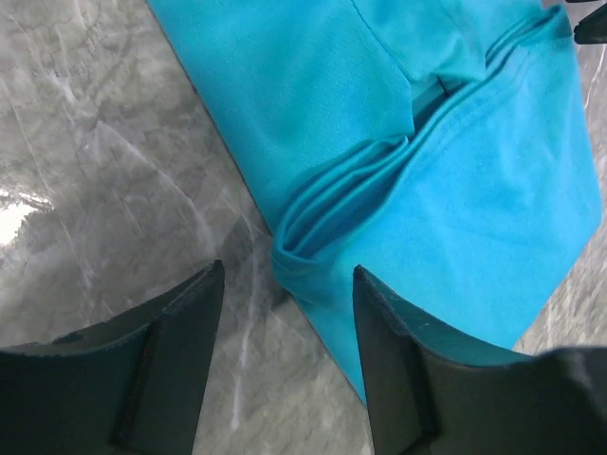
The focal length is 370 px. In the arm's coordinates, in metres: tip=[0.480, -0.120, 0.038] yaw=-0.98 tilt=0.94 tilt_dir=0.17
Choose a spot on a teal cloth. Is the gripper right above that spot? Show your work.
Teal cloth: at (408, 141)
Spot straight below the gripper: (283, 272)
Error right in the image ≈ 0.065 m
Error up in the image ≈ 0.059 m
Image right, in the arm's axes = (cos(yaw), sin(yaw)) = (cos(-0.98), sin(-0.98)) = (0.557, -0.830)
Image up, in the arm's axes = (-sin(yaw), cos(yaw)) = (0.830, 0.557)
Move = error right * image right + error up * image up = 0.065 * (0.557, -0.830) + 0.059 * (0.830, 0.557) = (0.085, -0.021) m
New position = tip + move = (0.480, -0.120) + (0.085, -0.021) = (0.565, -0.141) m
Length of the move = sqrt(0.085^2 + (-0.021)^2) = 0.088 m
Lined up (within 0.02 m)? 0.088 >= 0.02, so no
